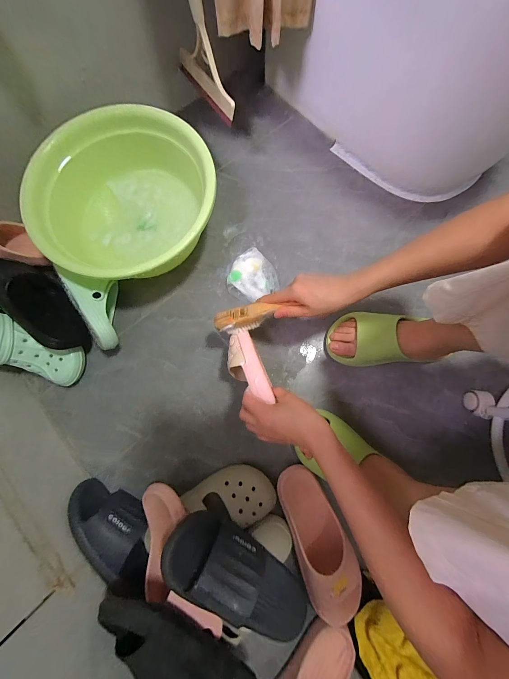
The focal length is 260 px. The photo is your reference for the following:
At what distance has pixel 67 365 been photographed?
1.743 ft

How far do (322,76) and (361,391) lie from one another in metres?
0.693

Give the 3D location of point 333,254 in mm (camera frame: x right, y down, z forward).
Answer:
(185, -199, 612)

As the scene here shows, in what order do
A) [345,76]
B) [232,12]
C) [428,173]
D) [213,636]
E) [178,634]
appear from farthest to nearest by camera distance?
1. [428,173]
2. [345,76]
3. [232,12]
4. [213,636]
5. [178,634]

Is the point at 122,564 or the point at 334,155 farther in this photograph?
the point at 334,155

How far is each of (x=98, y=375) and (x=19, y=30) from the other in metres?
0.596

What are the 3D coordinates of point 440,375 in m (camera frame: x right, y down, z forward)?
(0.394, 0.077, 0.554)

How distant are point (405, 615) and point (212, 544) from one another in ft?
0.846

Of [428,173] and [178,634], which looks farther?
[428,173]

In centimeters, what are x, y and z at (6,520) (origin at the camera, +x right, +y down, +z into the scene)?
(-34.5, 25.2, 36.3)

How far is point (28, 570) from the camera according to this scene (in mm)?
342

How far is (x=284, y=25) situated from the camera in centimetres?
50.6

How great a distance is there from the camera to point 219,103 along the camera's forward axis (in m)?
0.539

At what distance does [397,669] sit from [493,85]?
40.35 inches

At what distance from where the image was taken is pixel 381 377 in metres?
0.558

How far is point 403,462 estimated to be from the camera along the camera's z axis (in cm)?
52.5

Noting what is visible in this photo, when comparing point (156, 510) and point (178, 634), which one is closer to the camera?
point (178, 634)

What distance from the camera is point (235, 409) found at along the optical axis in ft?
1.795

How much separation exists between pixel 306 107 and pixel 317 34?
14.3 centimetres

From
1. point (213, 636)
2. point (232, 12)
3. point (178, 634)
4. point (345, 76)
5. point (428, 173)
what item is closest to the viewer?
point (178, 634)

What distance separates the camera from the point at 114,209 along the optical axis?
0.621 metres

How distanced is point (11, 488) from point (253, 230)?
649mm

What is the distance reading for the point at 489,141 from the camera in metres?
0.532
